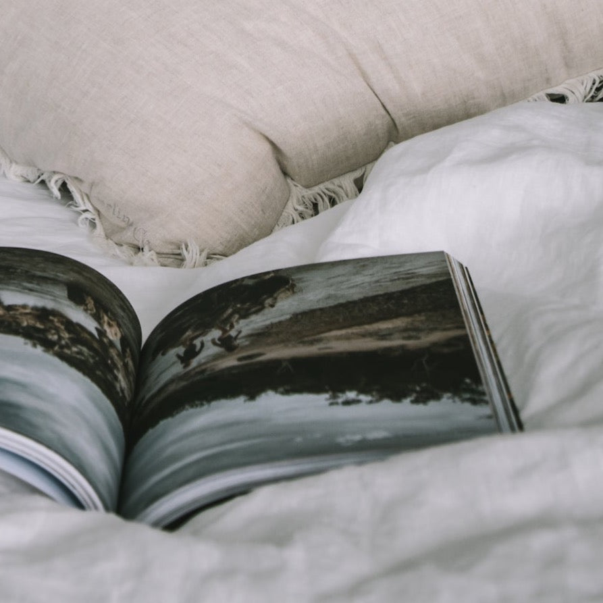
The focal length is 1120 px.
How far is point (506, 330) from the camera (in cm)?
68.0
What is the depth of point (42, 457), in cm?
58.4
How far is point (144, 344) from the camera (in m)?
0.737
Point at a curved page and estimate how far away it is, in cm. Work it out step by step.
Location: (299, 379)
Edge pixels: (134, 436), (464, 323)
Apparent size = √((464 - 134)² + (436 - 323)²) = 349 px
True size ≈ 19.5 cm
Distance = focal length × true size / apparent size = 1120 × 19.5 / 349 = 62.6 cm
